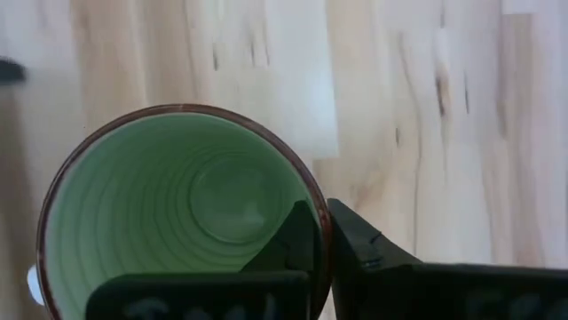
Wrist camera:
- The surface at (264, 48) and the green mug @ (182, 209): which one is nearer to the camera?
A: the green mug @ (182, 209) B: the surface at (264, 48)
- A
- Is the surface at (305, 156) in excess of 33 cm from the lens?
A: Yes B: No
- B
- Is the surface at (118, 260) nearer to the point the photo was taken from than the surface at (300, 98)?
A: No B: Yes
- B
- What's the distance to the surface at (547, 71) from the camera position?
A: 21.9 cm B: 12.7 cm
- A
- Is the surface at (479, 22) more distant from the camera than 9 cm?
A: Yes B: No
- A
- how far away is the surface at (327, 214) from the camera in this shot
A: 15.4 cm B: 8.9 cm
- B
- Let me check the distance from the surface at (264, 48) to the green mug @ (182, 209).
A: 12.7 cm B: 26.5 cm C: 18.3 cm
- A
